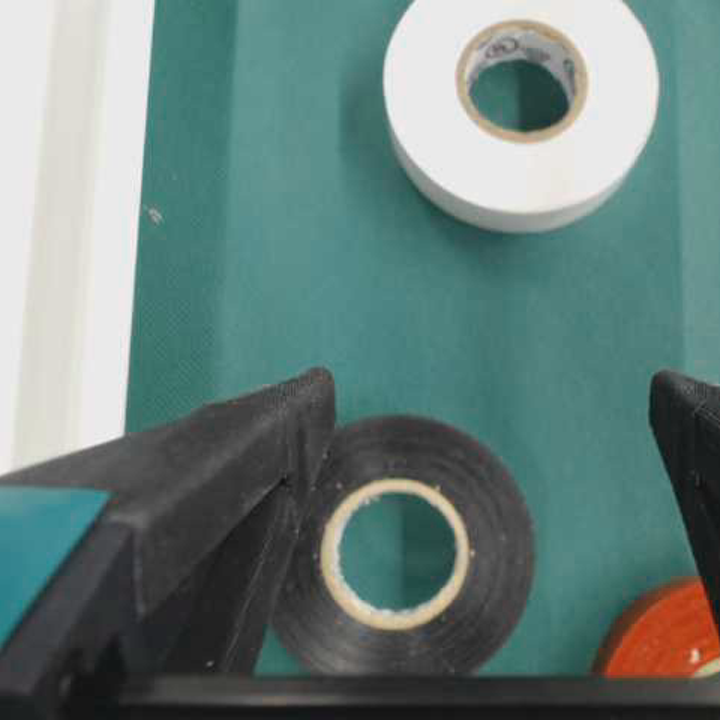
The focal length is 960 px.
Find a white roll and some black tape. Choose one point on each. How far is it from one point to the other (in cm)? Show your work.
White roll: at (503, 180), depth ≈ 25.7 cm
Black tape: at (383, 449), depth ≈ 24.4 cm
Offset in the image plane ≈ 7.8 cm
Depth offset = 25.7 - 24.4 = 1.3 cm
Total distance = √(offset in the image plane² + depth offset²) = √(7.8² + 1.3²) = 7.9 cm
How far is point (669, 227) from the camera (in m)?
0.277
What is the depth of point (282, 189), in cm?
27.2
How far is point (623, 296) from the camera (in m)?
0.272
